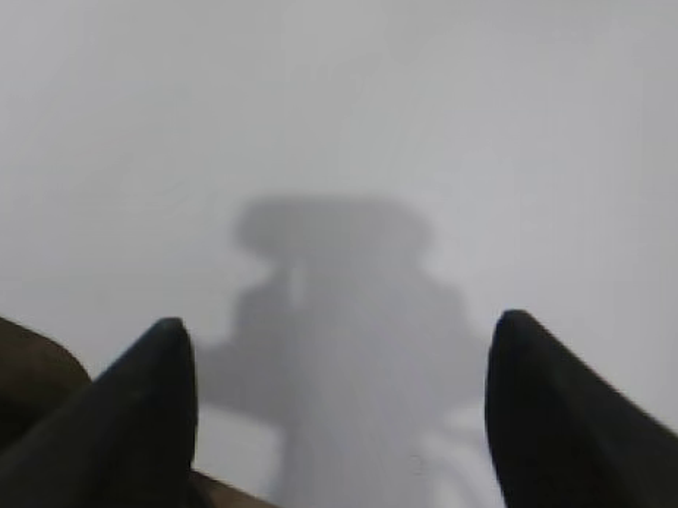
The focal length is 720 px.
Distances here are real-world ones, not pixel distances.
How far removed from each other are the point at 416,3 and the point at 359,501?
243 millimetres

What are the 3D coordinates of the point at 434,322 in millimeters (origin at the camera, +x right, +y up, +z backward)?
(42, -30, -319)

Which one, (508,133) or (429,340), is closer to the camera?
(429,340)

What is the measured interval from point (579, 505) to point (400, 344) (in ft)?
0.76

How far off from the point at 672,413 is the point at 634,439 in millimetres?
259

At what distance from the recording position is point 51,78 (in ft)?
1.14

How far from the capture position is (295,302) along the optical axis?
32.0 cm

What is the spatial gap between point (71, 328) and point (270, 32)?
0.17 metres

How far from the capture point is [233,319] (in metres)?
0.32

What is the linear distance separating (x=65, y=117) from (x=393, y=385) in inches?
7.79

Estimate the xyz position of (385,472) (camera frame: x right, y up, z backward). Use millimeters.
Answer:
(19, -89, -301)

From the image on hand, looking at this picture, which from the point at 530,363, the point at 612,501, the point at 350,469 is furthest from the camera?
the point at 350,469

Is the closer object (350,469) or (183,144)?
(350,469)

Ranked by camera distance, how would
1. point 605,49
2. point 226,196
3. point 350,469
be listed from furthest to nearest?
point 605,49
point 226,196
point 350,469

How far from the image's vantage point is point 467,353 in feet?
1.04

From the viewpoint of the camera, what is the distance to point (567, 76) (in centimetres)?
35.8

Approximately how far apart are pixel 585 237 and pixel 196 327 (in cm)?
18.1

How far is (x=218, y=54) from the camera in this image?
0.35m

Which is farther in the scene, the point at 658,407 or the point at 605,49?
the point at 605,49

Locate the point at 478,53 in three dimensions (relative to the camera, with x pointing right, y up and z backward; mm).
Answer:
(71, 102, -360)

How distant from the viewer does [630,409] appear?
0.09m

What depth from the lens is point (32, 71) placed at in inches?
13.76

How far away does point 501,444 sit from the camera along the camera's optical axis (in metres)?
0.12
